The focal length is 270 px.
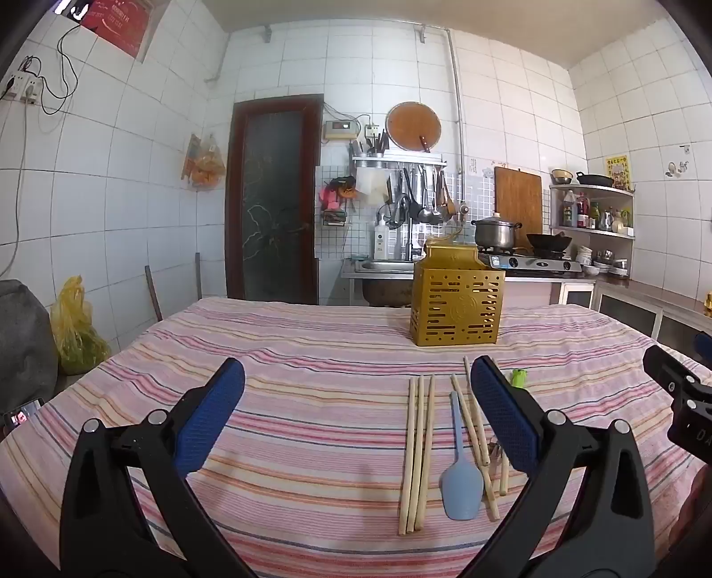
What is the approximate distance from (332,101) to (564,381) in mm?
1926

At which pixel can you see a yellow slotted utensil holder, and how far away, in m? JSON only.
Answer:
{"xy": [459, 307], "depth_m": 0.433}

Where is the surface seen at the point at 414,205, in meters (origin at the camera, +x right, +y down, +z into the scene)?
(0.346, -0.465, 1.567)

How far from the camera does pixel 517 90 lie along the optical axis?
1.53 metres

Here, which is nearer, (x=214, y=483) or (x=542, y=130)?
(x=214, y=483)

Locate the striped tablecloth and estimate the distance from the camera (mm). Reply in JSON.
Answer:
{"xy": [289, 400], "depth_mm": 279}

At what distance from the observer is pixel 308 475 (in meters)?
0.18

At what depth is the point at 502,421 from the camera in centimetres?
7.2

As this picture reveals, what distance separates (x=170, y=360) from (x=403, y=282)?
1.07m

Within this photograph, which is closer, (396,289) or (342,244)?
(396,289)

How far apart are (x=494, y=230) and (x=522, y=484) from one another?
1.41 metres

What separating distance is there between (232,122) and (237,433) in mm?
2025

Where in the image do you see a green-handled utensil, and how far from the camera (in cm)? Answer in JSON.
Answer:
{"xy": [519, 378], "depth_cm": 29.7}

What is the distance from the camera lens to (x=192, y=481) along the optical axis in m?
0.14

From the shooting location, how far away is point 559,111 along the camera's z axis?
1549 mm

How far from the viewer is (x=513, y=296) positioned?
1263mm

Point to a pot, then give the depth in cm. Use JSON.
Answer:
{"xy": [496, 234], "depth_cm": 133.1}

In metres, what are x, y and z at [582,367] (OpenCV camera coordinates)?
(0.353, 0.131, 0.305)

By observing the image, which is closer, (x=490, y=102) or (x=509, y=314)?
(x=509, y=314)

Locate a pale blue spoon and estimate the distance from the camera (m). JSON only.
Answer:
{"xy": [461, 471], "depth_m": 0.173}

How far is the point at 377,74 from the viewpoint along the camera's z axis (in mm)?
1523

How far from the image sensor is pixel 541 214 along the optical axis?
66.45 inches

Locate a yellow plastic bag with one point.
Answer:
(76,329)
